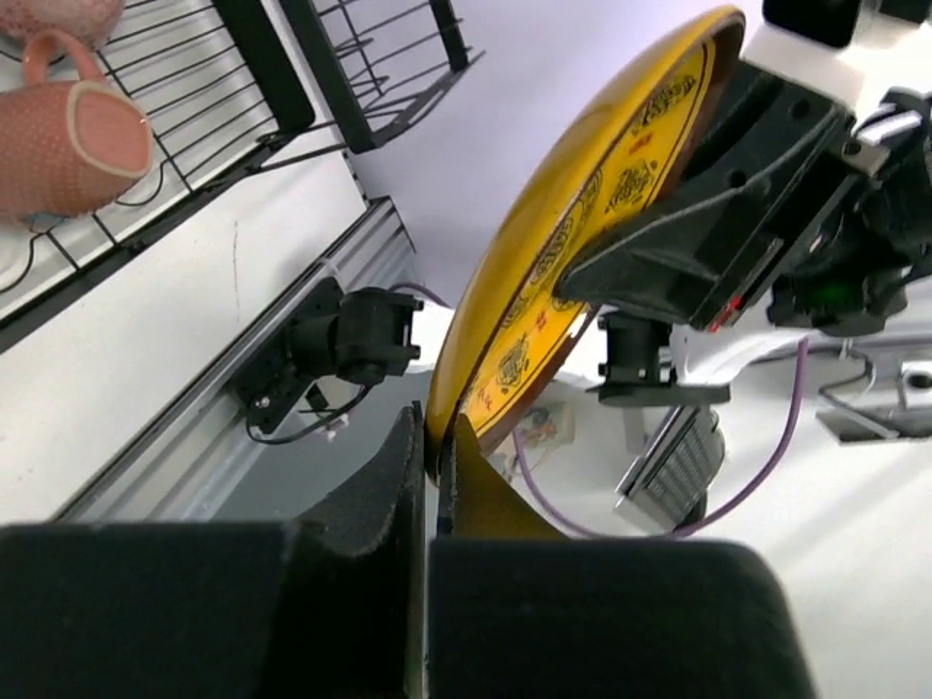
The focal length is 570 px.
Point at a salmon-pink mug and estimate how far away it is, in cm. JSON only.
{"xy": [76, 139], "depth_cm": 30.2}
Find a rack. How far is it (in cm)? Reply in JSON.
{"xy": [206, 66], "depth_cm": 52.4}
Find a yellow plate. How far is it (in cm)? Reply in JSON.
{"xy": [510, 287], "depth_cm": 11.5}
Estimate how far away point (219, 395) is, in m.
0.521
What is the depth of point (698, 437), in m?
0.754
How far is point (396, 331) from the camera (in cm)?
52.7
